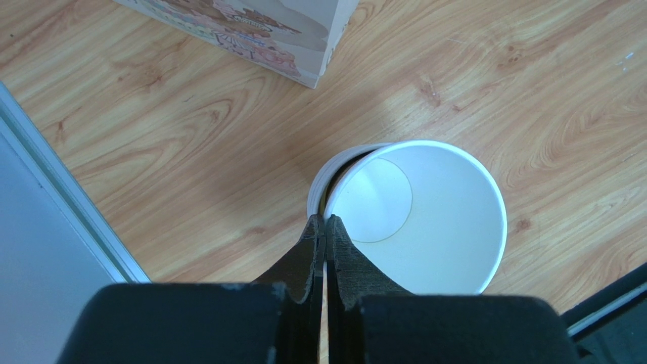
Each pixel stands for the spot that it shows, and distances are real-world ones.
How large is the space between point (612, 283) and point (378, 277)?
42.2 cm

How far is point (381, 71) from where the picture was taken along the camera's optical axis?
0.31 meters

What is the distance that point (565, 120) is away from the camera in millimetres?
331

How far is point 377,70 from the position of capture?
0.31 m

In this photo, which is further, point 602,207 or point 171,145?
point 602,207

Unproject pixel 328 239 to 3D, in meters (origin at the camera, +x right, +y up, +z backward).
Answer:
(0.000, -0.019, -0.114)

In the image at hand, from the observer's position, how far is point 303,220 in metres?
0.32

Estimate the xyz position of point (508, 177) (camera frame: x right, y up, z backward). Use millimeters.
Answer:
(184, 8, -334)

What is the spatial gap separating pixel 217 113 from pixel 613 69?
1.295 feet

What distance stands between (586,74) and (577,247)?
0.18 m

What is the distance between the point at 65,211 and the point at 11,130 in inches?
3.50

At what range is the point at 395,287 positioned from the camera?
7.4 centimetres

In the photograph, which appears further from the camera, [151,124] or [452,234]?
[151,124]

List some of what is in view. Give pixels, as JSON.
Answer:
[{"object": "top cup", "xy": [425, 220]}]

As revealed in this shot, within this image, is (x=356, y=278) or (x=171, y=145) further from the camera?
(x=171, y=145)

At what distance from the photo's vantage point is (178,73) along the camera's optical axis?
29.4cm

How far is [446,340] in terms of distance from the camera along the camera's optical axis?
3.0 cm

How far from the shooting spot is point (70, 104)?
28.9 cm
